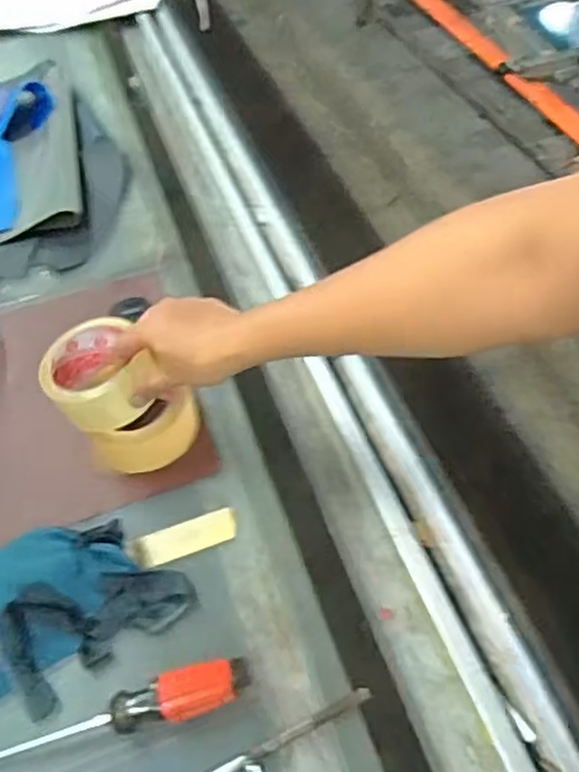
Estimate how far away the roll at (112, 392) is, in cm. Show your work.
Opposite edges: (94, 318), (94, 432)
Physical size ≈ 10.5 cm
Apparent size = 432 − 318 = 114 px
Focal length ≈ 670 px
Distance = focal length × physical size ÷ apparent size = 670 × 10.5 ÷ 114 = 61.7 cm
